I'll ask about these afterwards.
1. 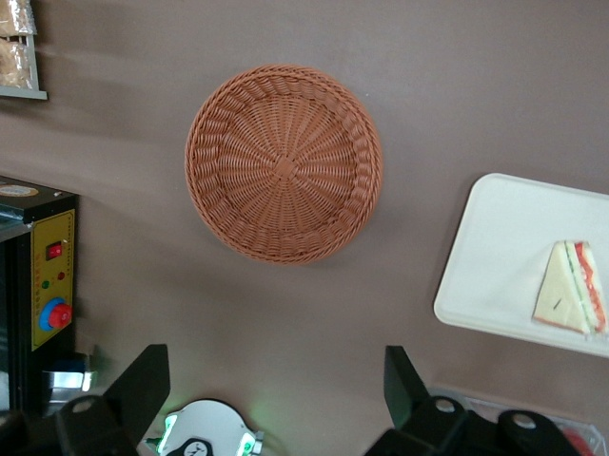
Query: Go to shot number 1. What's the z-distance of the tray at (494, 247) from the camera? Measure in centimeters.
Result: 60.4
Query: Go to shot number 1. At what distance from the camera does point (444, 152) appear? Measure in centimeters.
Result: 56.9
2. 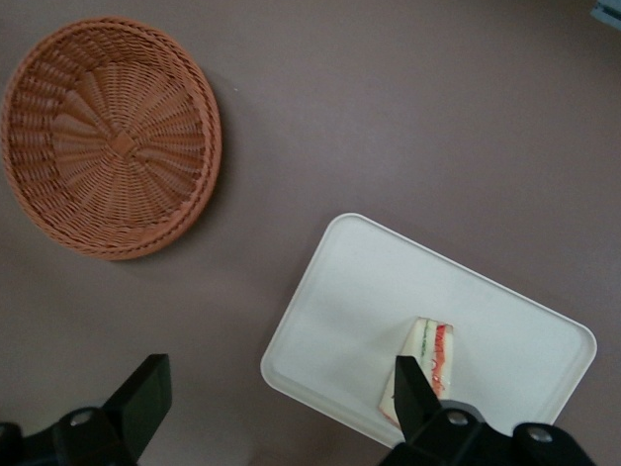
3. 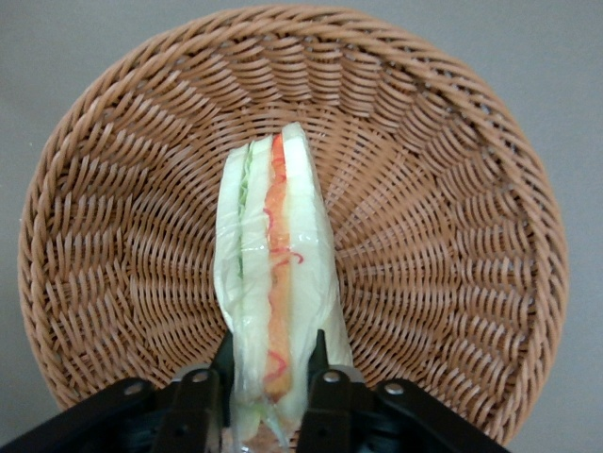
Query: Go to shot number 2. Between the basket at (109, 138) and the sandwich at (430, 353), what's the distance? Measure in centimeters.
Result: 50.5
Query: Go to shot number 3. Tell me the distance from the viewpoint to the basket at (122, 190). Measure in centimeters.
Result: 22.5
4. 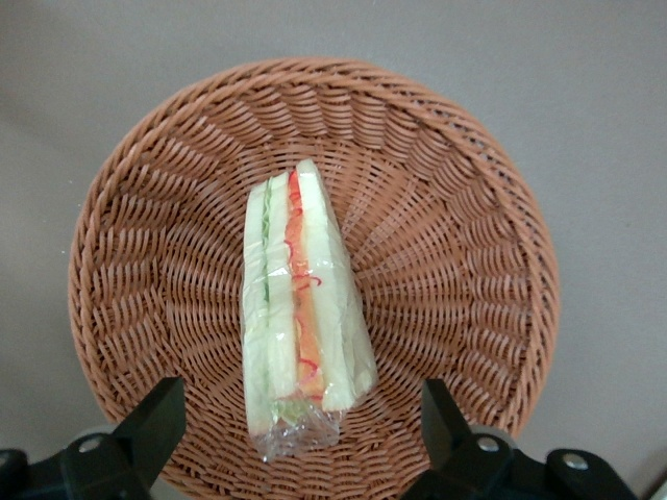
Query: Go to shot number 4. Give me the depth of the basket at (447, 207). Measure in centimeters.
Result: 26.7
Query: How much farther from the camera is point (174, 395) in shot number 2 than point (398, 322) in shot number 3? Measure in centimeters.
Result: 31.9
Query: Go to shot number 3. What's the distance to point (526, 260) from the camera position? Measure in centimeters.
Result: 18.9
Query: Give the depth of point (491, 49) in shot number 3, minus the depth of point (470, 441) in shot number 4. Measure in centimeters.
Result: 11.8
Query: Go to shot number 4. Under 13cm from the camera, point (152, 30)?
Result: No.
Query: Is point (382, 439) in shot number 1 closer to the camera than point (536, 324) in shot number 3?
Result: Yes.
